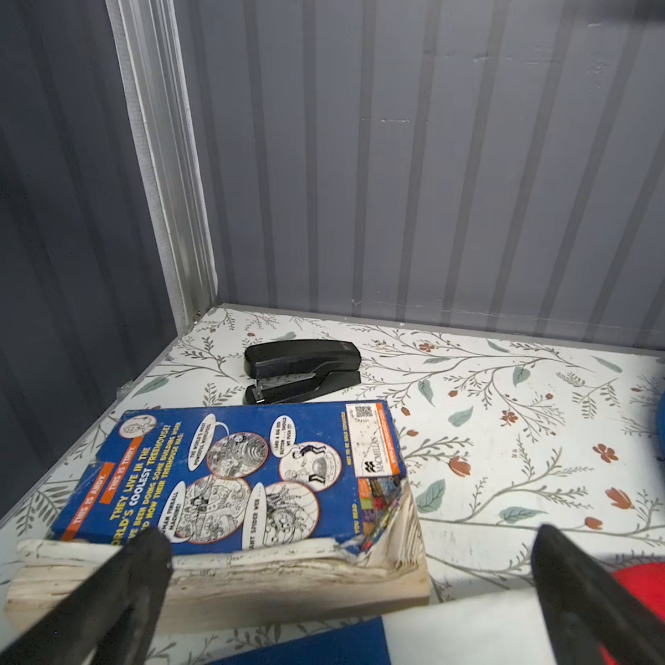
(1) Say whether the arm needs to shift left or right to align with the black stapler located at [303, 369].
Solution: left
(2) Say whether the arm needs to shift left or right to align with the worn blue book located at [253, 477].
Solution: left
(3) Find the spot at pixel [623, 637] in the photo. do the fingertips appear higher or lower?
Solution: higher
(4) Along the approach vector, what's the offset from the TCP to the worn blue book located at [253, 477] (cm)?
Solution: about 10.2 centimetres
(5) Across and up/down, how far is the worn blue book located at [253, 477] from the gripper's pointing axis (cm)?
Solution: 5.6 centimetres to the left; 8.8 centimetres down
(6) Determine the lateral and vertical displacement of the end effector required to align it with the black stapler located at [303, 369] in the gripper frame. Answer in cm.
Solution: 3.5 centimetres to the left; 7.8 centimetres down
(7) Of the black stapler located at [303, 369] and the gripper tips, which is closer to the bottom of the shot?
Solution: the gripper tips
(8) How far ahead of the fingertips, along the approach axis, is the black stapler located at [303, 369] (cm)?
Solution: about 20.0 centimetres
